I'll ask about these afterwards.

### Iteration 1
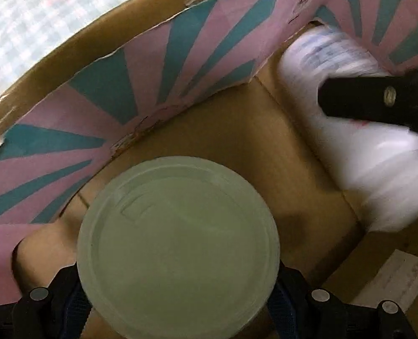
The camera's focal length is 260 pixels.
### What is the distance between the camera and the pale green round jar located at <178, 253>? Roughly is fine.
8 cm

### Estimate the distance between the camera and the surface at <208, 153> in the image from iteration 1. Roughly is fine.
16 cm


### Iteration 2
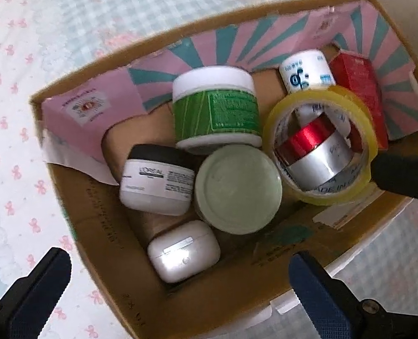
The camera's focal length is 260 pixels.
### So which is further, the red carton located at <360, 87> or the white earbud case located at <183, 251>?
the red carton

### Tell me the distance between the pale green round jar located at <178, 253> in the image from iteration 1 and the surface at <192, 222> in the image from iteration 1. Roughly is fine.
1 cm

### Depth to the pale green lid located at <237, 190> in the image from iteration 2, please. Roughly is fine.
15 cm

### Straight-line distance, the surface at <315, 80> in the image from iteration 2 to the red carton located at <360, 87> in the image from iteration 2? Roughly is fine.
6 cm

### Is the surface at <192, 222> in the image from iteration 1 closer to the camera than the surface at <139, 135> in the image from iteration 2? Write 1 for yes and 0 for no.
1

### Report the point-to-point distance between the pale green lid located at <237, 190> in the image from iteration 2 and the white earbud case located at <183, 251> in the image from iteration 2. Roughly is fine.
6 cm

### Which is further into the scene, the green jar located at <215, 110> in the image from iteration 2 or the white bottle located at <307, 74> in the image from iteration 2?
the white bottle

